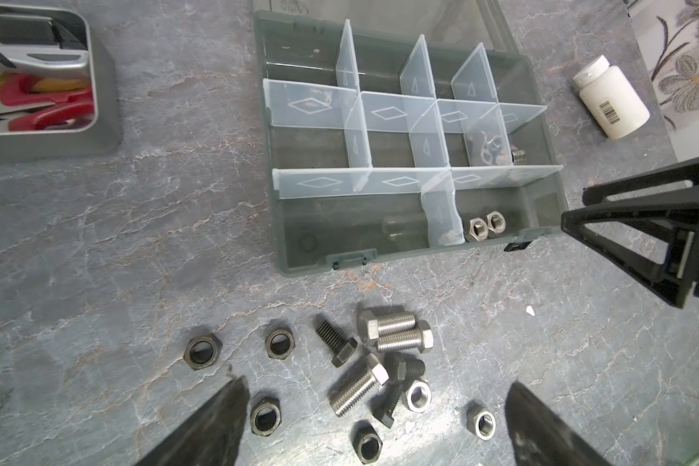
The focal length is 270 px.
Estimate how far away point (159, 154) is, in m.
0.214
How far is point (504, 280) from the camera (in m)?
0.303
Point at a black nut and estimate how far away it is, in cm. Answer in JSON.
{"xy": [368, 444], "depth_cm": 22.1}
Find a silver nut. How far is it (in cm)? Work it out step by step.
Position in the image: (481, 422)
Edges: (467, 413), (495, 431)
Size in the image = √((495 − 467)² + (431 − 413)²) = 33 px
True size ≈ 3.0 cm
Distance from the camera = focal length × true size ÷ size in the image = 270 × 3.0 ÷ 33 = 24.5 cm
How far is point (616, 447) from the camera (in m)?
0.313
